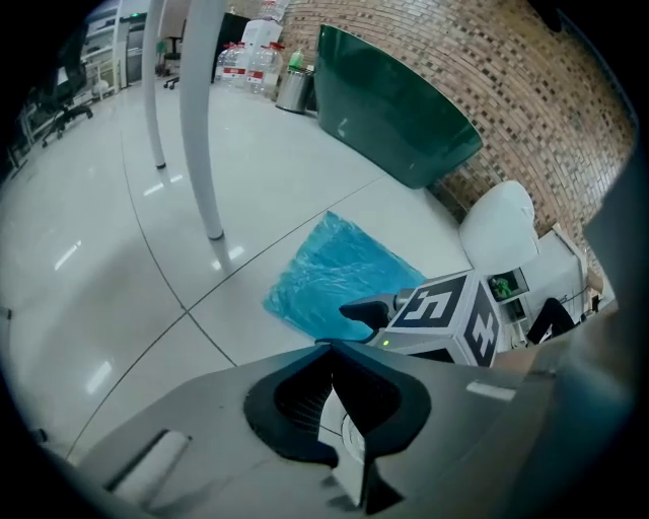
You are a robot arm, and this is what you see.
Seen from the camera, the bag at column 340, row 275 lies at a depth of 12.6in.
In camera coordinates, pixel column 409, row 148 has a depth of 24.5in.
Of pixel column 297, row 320 and pixel column 386, row 244, the camera is farther from pixel column 386, row 244.
Pixel column 223, row 198 has a depth from the camera of 11.9in.
